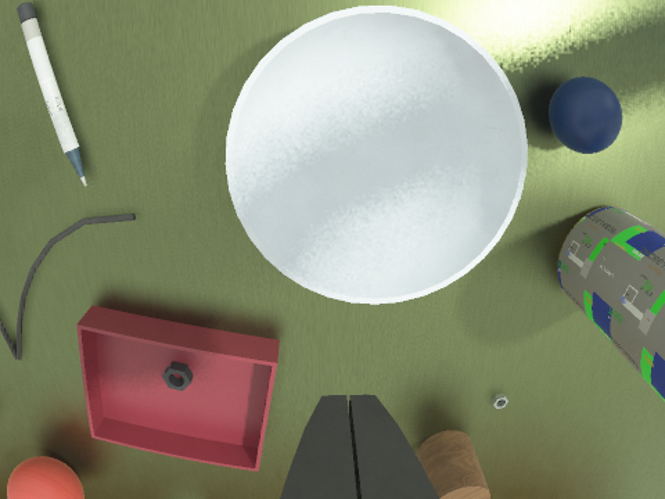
Query: Am I right that the can seen at <661, 308> is closer to the camera than the tray seen at <168, 413>, or not?
A) Yes
B) No
Result: A) Yes
Query: Let me know the depth of the nut seen at <179, 370>.
A) 26cm
B) 51cm
C) 101cm
D) 13cm
Result: A) 26cm
Query: Going by depth from the camera, is the cylinder seen at <453, 466> the nearer one relative to the ball seen at <585, 115>?
A) No
B) Yes
Result: A) No
Query: How far are the pen seen at <50, 86> and the tray seen at <168, 413> from each other?
A) 82cm
B) 42cm
C) 11cm
D) 22cm
Result: D) 22cm
